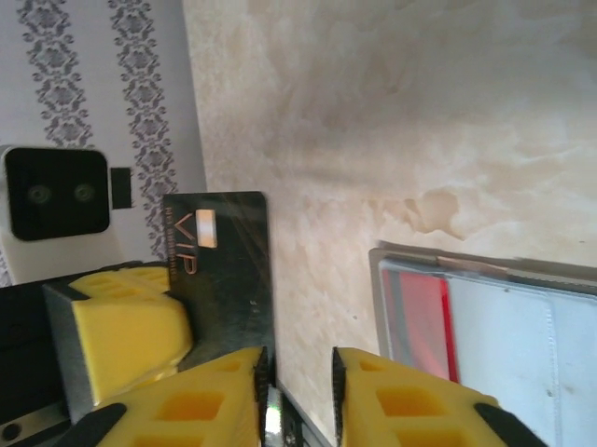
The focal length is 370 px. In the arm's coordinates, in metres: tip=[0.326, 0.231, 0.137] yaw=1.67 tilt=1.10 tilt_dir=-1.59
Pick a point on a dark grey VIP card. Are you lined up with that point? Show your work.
Dark grey VIP card: at (216, 230)
Spot straight below the gripper: (576, 265)
Error right in the picture ≈ -0.031 m
Error up in the picture ≈ 0.028 m
Picture right, in the arm's axes = (cos(yaw), sin(yaw)) = (cos(1.67), sin(1.67)) = (-0.099, 0.995)
Picture up, in the arm's axes = (-sin(yaw), cos(yaw)) = (-0.995, -0.099)
Move = error right × picture right + error up × picture up = -0.031 × (-0.099, 0.995) + 0.028 × (-0.995, -0.099) = (-0.025, -0.034) m
Target = tip + move = (0.326, 0.231) + (-0.025, -0.034) = (0.301, 0.197) m
Distance to move = √((-0.025)² + (-0.034)²) = 0.042 m
Lined up (within 0.02 m)? 0.042 ≥ 0.02, so no
